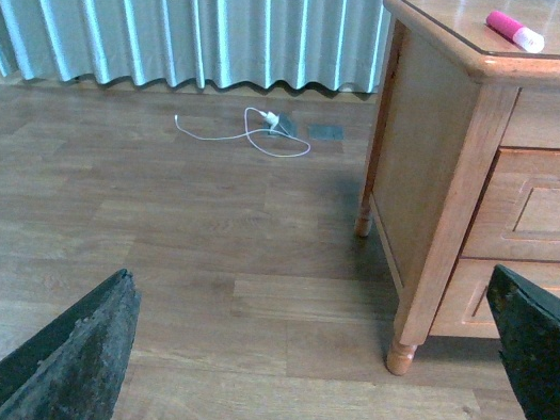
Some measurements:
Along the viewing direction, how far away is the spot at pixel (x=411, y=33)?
Roughly 63.8 centimeters
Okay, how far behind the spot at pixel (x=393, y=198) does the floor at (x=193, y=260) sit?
Roughly 17.0 centimeters
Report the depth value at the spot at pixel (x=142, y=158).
Roughly 122.9 centimeters
